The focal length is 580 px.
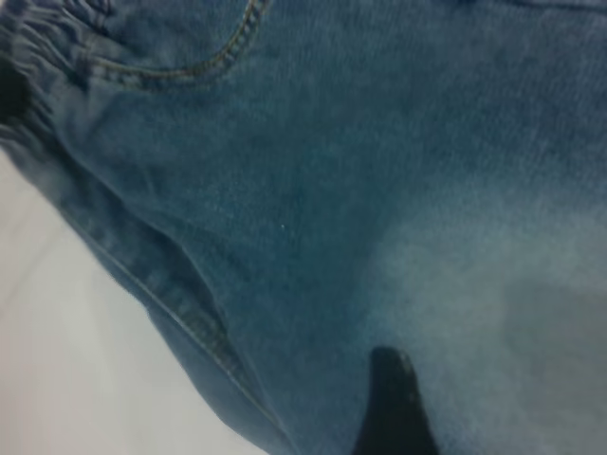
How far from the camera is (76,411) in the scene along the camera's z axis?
0.37m

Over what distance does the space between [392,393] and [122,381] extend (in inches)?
11.07

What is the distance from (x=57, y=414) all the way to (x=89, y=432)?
32 millimetres

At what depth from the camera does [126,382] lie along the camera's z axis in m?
0.35

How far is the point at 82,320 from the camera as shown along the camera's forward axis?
0.37 m

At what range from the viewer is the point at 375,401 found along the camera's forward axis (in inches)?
3.95

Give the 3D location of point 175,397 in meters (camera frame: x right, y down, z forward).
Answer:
(-0.067, 0.091, 0.320)

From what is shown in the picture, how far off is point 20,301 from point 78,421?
9.2cm

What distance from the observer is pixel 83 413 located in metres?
0.36

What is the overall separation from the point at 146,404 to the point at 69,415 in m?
0.07

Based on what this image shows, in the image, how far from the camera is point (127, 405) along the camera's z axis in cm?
34.4

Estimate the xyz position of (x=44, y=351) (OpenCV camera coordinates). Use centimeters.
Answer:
(-16.8, 7.8, 38.5)

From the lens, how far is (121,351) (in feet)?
1.14

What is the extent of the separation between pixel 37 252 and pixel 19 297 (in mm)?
36

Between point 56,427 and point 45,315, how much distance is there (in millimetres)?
73

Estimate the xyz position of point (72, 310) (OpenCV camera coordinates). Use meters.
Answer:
(-0.144, 0.050, 0.372)

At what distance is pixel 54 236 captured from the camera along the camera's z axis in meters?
0.38

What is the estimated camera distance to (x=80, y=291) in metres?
0.37
